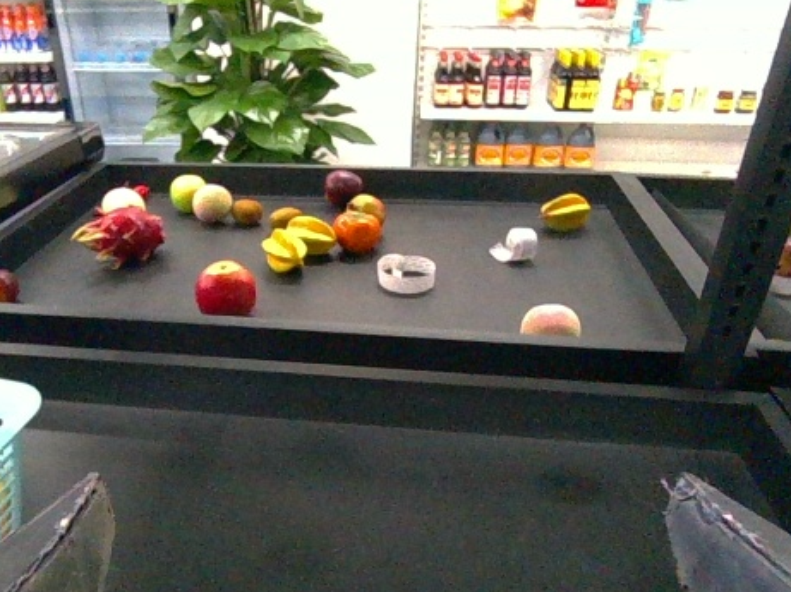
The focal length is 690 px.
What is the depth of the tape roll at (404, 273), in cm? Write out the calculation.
Real size ≈ 9.4 cm
Edges: (378, 274), (434, 274)
Size in the image = 434 - 378 = 56 px
Distance from the camera = focal length · real size / size in the image = 690 · 9.4 / 56 = 115.8 cm
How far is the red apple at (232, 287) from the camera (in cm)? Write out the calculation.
Real size ≈ 8.9 cm
Edges: (196, 287), (254, 287)
Size in the image = 254 - 196 = 58 px
Distance from the camera = focal length · real size / size in the image = 690 · 8.9 / 58 = 105.9 cm
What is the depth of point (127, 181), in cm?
157.7
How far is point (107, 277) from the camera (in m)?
1.189
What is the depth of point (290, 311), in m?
1.081
